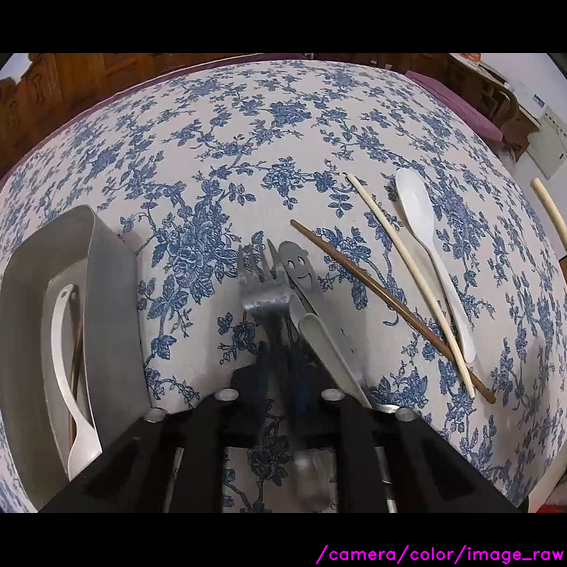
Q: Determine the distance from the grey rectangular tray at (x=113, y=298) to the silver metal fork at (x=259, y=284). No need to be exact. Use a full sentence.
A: The vector from the grey rectangular tray at (x=113, y=298) to the silver metal fork at (x=259, y=284) has a length of 85 mm.
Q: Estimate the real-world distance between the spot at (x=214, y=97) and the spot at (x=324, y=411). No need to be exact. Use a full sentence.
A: A string stretched from the spot at (x=214, y=97) to the spot at (x=324, y=411) would measure 367 mm.
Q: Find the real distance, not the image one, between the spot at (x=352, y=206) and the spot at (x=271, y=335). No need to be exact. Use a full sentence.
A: Measured point to point, the spot at (x=352, y=206) and the spot at (x=271, y=335) are 113 mm apart.
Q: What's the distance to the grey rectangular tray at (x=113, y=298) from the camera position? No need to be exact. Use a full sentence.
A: The camera sees the grey rectangular tray at (x=113, y=298) at a depth of 108 mm.
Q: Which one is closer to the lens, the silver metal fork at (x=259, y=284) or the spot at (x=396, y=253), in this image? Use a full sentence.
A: Comparing how far the silver metal fork at (x=259, y=284) and the spot at (x=396, y=253) are from the camera, the nearer is the silver metal fork at (x=259, y=284).
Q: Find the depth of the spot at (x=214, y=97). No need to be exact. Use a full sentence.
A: The spot at (x=214, y=97) lies at roughly 246 mm from the camera.
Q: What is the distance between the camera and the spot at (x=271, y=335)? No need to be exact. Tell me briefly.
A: The depth of the spot at (x=271, y=335) is 125 mm.
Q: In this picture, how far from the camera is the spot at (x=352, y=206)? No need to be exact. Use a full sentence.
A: From the lens, the spot at (x=352, y=206) is about 170 mm away.
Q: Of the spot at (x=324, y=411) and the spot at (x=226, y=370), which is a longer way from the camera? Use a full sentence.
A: From the camera's viewpoint, the farther of the spot at (x=324, y=411) and the spot at (x=226, y=370) is the spot at (x=226, y=370).
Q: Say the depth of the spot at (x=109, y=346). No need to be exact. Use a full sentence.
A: Along the camera's viewing axis, the spot at (x=109, y=346) is 92 mm out.
